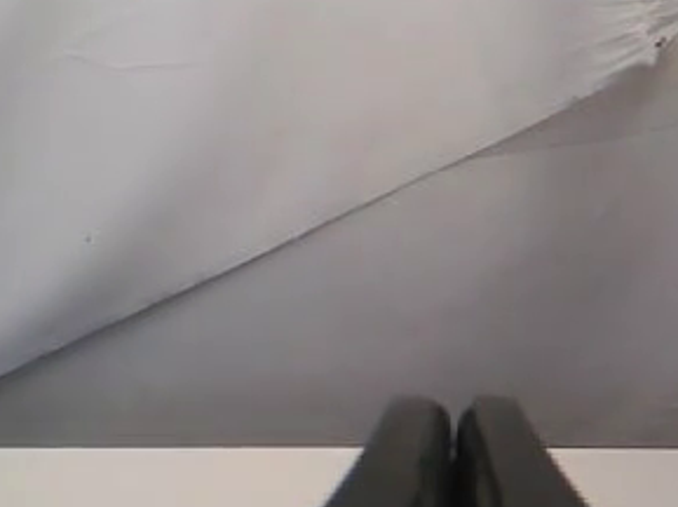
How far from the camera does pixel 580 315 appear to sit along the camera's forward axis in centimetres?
95.7

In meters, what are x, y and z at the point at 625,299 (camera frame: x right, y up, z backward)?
(0.237, -0.038, -0.944)

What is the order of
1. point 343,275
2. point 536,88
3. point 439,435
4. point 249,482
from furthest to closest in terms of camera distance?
point 343,275
point 536,88
point 249,482
point 439,435

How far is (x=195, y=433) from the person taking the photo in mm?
1071

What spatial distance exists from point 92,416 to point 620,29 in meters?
0.586

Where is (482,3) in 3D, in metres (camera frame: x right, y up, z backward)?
(0.111, 0.194, -0.884)

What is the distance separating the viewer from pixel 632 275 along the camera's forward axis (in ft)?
3.069

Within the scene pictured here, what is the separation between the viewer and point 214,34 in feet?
3.067

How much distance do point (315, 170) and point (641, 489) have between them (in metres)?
0.413

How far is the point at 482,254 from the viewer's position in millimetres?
956

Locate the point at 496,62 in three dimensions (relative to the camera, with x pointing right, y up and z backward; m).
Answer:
(0.123, 0.150, -0.897)

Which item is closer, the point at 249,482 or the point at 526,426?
the point at 526,426

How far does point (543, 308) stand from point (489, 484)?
0.881 m

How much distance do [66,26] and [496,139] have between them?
1.177 ft

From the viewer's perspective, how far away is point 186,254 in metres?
1.009

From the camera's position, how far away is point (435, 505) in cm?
9.4

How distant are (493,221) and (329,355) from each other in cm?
19.2

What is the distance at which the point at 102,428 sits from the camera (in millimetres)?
1090

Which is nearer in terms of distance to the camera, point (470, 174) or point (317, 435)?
point (470, 174)

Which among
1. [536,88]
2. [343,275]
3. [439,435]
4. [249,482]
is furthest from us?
[343,275]

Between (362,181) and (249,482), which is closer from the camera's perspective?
(249,482)

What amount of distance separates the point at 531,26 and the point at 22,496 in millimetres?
493

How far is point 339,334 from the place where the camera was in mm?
1010
